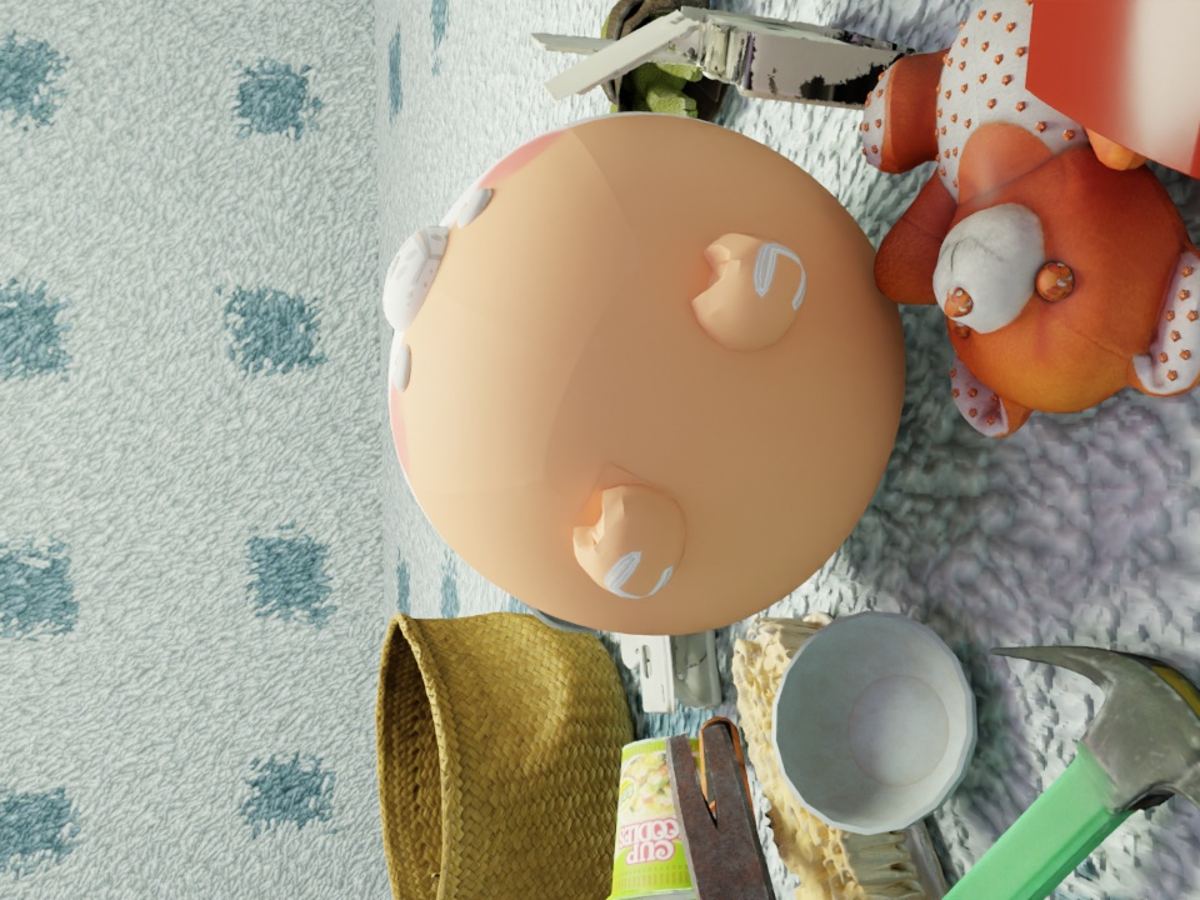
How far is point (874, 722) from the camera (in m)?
0.545
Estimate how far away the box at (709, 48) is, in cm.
60.3
